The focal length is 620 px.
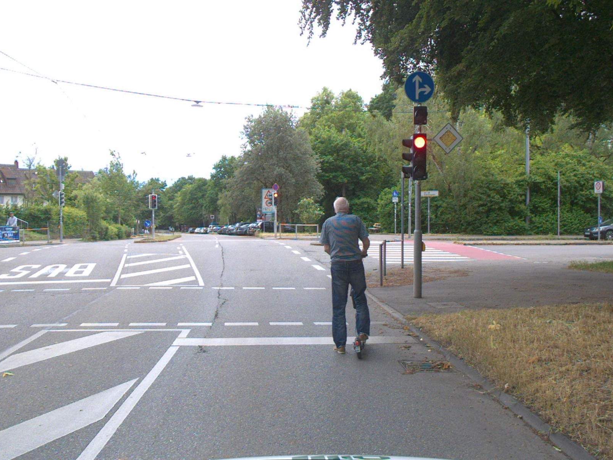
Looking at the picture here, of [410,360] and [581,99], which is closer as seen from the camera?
[410,360]

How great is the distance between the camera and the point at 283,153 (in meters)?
50.9

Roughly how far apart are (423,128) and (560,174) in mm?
11822

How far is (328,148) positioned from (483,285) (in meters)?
48.2

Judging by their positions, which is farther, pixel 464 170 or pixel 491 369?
pixel 464 170

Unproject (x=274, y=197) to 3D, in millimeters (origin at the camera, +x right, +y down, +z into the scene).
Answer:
(-2763, -2687, 53136)

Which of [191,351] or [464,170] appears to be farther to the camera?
[464,170]

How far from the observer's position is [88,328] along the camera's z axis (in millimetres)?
8930

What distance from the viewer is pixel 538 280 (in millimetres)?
14693

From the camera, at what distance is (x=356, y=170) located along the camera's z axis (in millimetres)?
61138

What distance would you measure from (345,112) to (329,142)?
33.2 feet

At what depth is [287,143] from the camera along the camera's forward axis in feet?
171

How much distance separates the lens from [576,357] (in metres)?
5.81

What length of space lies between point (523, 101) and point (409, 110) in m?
32.3

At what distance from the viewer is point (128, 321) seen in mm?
9566

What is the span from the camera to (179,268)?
1913 cm

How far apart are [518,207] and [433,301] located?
111 ft

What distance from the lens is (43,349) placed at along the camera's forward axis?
7.52 metres

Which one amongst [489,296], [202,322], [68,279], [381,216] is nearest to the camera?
[202,322]

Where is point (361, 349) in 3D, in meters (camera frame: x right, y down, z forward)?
(0.64, 1.32, 7.13)

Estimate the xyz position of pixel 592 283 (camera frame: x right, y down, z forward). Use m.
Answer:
(6.29, 1.13, 13.60)

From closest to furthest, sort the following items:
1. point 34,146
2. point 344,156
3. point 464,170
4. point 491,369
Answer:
1. point 491,369
2. point 464,170
3. point 344,156
4. point 34,146

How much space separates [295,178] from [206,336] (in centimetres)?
4385
